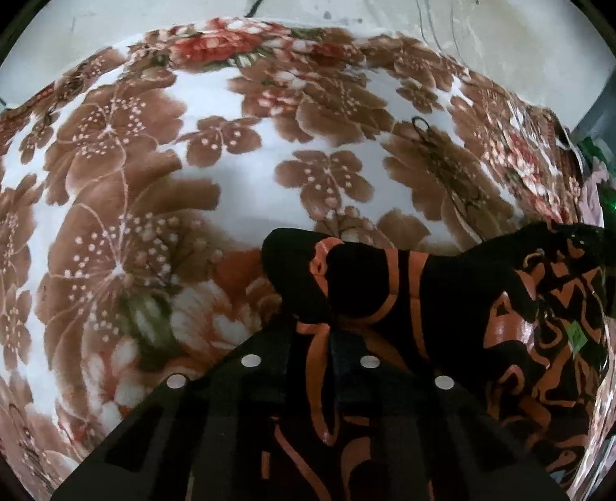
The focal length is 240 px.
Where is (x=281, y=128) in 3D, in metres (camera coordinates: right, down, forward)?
(-0.027, -0.125, 0.225)

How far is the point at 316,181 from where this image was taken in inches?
8.06

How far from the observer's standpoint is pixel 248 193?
0.614 ft

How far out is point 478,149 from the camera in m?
0.313

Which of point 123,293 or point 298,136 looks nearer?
point 123,293

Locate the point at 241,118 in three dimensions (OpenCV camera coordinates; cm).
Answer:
(-6.8, -13.6, 21.7)

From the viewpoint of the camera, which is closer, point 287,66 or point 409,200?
point 409,200

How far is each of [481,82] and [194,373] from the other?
2.306 ft

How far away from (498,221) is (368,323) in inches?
10.51

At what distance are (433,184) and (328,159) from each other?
0.129 metres

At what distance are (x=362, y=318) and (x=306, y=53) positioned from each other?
374 mm

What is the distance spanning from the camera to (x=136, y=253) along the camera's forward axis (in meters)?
0.144

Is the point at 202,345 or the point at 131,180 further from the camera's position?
the point at 131,180

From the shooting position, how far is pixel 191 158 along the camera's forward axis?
18.8 cm

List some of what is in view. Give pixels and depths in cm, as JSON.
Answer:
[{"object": "plush white blanket", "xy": [242, 180], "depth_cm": 19.1}]

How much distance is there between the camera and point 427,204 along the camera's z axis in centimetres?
22.9

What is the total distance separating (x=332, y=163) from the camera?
22.0cm

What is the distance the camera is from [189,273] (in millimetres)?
149
